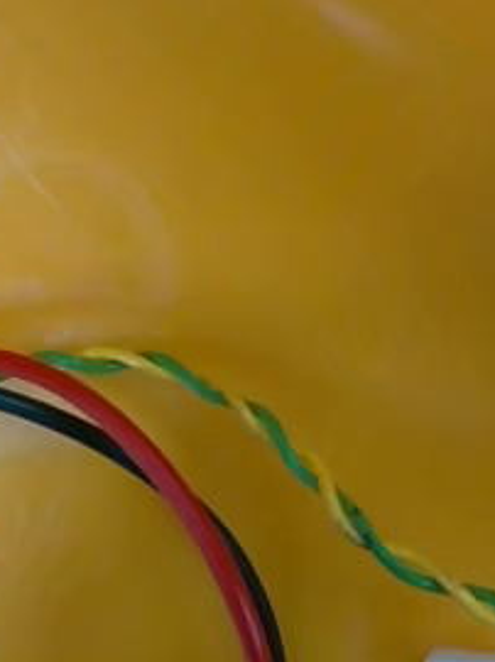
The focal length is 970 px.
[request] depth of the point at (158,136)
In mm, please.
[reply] Close to 85 mm.
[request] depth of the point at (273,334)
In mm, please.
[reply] Close to 88 mm.
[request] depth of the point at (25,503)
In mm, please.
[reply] Close to 93 mm.
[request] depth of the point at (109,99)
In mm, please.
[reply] Close to 84 mm.
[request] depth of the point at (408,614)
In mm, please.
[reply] Close to 94 mm.
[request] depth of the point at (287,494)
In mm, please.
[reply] Close to 92 mm.
